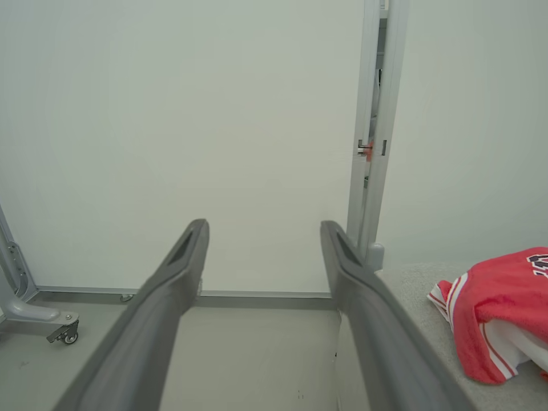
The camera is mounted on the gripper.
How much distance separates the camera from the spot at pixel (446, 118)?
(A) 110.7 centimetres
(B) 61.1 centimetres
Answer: (B) 61.1 centimetres
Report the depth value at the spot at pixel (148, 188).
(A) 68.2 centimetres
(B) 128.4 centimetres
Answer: (A) 68.2 centimetres
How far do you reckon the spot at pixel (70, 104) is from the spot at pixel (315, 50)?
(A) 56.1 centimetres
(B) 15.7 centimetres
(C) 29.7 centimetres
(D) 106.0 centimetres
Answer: (A) 56.1 centimetres
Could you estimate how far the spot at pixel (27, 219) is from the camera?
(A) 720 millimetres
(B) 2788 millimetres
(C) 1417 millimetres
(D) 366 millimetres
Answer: (A) 720 millimetres
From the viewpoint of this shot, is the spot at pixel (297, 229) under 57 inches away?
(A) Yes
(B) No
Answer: (A) Yes
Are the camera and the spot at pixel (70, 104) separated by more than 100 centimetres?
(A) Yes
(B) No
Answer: (B) No
